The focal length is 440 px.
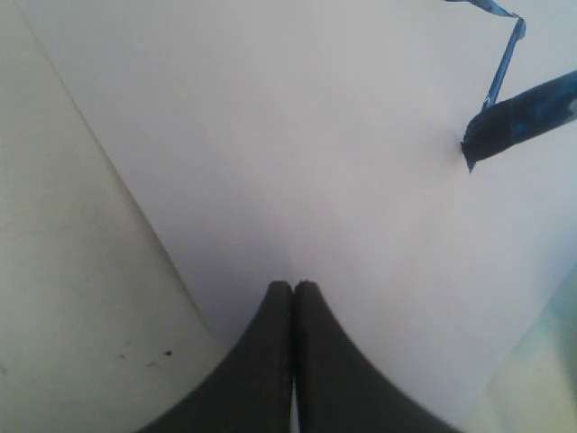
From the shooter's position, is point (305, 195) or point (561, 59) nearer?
point (305, 195)

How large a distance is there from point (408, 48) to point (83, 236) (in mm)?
156

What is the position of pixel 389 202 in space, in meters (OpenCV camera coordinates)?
(0.038, 0.002, 0.164)

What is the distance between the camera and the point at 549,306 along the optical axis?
0.599 ft

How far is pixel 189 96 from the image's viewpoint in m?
0.142

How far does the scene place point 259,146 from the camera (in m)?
0.147

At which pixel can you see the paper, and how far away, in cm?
(315, 135), 16.0 cm

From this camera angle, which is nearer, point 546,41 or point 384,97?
point 384,97

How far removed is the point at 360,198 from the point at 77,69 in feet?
0.325

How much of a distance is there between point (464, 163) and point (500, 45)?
0.083 metres

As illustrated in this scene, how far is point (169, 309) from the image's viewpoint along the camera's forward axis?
0.388 ft

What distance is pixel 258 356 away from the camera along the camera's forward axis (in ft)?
0.263

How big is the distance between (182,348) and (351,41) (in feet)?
0.444

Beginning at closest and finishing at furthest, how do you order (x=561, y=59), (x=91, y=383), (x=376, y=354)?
(x=91, y=383), (x=376, y=354), (x=561, y=59)

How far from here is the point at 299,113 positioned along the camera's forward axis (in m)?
0.160

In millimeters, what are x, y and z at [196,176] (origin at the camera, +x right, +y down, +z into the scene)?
(-27, -6, 134)

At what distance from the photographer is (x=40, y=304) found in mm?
106

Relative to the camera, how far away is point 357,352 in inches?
3.28
